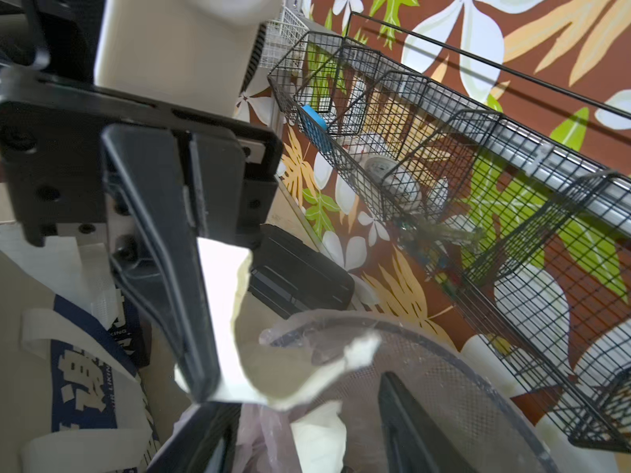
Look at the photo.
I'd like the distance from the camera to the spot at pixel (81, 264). I'd estimate 26.1 centimeters.
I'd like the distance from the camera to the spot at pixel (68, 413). I'd estimate 19.7 centimeters.
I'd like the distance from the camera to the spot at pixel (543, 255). I'd estimate 30.9 centimeters.
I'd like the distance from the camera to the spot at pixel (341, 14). I'd estimate 53.2 centimeters.
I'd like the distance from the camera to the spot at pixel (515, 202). I'd estimate 32.3 centimeters.
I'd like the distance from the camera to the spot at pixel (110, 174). I'd estimate 8.7 centimeters.
